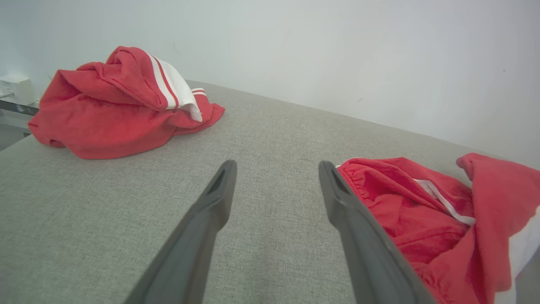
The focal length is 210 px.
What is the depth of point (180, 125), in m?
0.25
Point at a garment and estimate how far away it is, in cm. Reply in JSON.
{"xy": [120, 104], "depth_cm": 20.9}
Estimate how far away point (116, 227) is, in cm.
17.2
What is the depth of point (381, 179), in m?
0.22
